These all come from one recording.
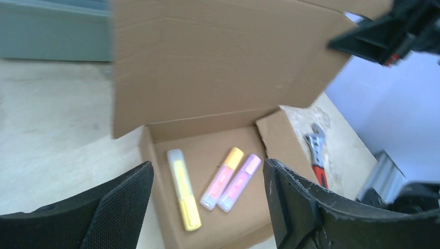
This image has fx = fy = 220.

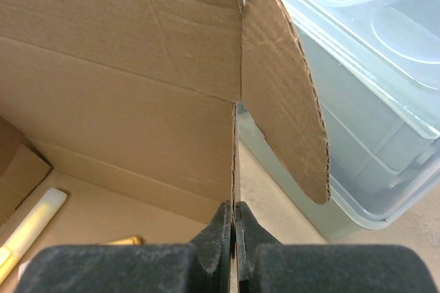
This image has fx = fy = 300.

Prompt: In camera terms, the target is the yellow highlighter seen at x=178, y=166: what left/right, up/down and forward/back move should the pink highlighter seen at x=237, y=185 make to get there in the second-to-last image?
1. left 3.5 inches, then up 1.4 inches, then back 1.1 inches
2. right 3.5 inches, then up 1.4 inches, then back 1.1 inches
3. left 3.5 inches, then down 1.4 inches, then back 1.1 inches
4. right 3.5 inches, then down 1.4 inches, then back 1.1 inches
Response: 1

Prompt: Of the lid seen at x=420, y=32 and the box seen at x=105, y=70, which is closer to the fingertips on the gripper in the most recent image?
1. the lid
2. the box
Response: 2

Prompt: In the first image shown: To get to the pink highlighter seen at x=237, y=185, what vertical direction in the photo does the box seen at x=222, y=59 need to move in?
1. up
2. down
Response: 2

